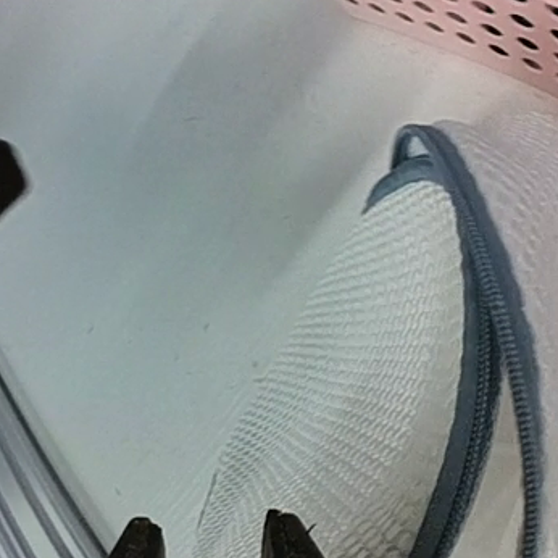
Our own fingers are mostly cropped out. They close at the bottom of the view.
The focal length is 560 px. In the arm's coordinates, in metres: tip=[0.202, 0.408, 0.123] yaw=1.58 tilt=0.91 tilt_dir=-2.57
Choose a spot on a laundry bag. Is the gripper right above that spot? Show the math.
Laundry bag: at (510, 500)
Spot straight below the gripper: (403, 465)
Offset right in the picture ≈ 0.042 m
Offset up in the picture ≈ -0.015 m
Picture right, in the arm's axes = (cos(yaw), sin(yaw)) = (cos(1.58), sin(1.58)) = (-0.009, 1.000)
Picture up, in the arm's axes = (-sin(yaw), cos(yaw)) = (-1.000, -0.009)
Move = offset right * picture right + offset up * picture up = 0.042 * (-0.009, 1.000) + (-0.015) * (-1.000, -0.009) = (0.015, 0.042) m
Goal = tip + move = (0.202, 0.408) + (0.015, 0.042) = (0.217, 0.450) m
Length of the move = sqrt(0.015^2 + 0.042^2) = 0.045 m
Lined up (within 0.02 m)? 0.045 >= 0.02, so no
